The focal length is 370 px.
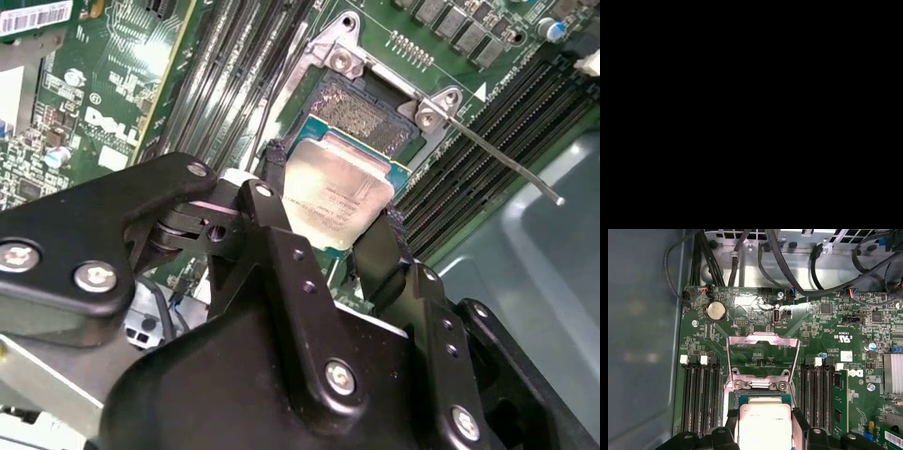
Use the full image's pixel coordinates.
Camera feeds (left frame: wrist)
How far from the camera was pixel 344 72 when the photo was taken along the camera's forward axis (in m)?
0.157

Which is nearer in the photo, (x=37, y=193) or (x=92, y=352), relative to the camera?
(x=92, y=352)

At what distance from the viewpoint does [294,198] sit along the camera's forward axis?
147 mm

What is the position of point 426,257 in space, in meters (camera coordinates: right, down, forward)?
(0.074, 0.020, 0.215)

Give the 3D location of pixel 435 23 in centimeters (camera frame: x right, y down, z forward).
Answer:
(5.4, -7.9, 14.6)

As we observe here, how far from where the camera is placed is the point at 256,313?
7.4cm

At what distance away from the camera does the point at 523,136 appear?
6.61 inches

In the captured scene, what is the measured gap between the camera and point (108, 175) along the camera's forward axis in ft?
0.277

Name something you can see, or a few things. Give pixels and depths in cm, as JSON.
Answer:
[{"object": "cpu", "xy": [340, 188], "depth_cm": 14.3}, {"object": "thin metal locking lever", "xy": [506, 159], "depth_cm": 12.8}]

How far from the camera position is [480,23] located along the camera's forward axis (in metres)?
0.146

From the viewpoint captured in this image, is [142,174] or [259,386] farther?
[142,174]

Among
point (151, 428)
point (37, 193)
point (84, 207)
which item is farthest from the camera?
point (37, 193)

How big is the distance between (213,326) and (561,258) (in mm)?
156

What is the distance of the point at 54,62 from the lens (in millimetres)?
164

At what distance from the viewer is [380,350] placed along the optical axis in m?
0.083

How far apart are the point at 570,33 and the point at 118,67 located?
0.186 metres

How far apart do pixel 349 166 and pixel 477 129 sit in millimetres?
72
